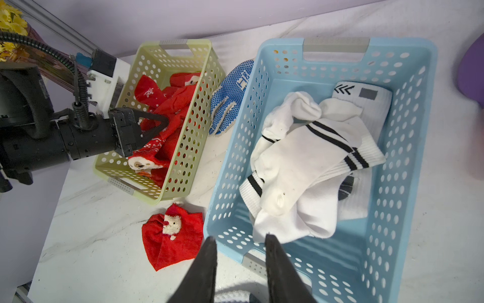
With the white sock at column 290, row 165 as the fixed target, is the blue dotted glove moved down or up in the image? Down.
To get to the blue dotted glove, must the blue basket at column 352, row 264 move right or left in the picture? Left.
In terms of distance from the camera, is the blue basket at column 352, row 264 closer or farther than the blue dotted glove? Closer.
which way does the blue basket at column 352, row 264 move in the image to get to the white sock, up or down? Up.
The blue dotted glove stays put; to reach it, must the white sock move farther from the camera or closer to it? Farther.
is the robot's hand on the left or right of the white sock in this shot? Left.
